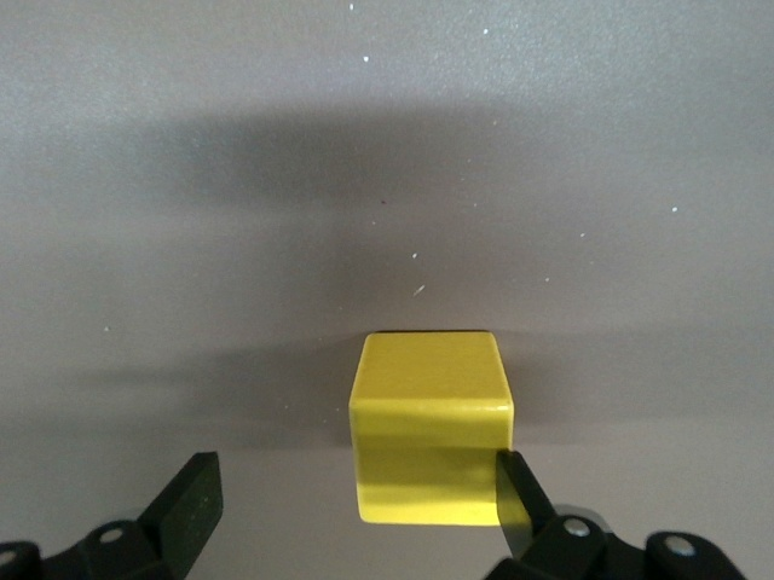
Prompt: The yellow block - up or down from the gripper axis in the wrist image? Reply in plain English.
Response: Up, in the camera frame.

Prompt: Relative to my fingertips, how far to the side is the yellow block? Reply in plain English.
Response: 2.4 centimeters right, roughly.

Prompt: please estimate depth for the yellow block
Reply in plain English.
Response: Looks like 14.8 centimeters.

